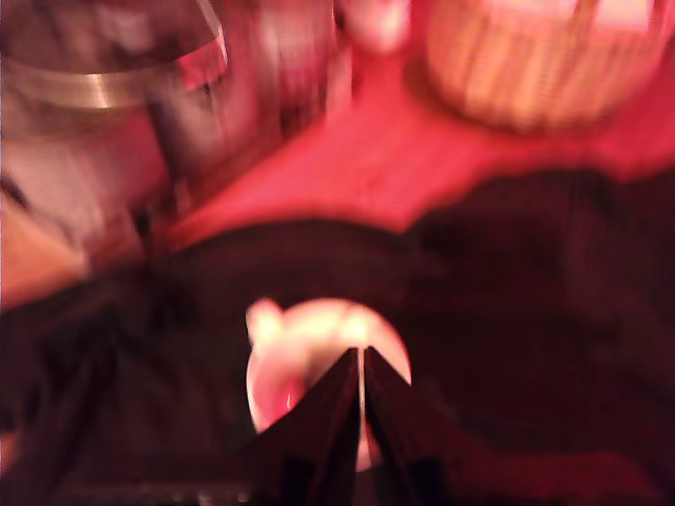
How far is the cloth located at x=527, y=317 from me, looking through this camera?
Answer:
It's 0.317 meters away.
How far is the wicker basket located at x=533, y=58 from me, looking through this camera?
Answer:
It's 0.423 meters away.
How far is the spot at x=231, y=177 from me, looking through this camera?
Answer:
It's 0.411 meters away.
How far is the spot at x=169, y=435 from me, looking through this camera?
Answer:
It's 0.285 meters away.
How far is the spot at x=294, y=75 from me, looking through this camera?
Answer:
It's 0.412 meters away.
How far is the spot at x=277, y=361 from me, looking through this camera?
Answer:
It's 0.253 meters away.
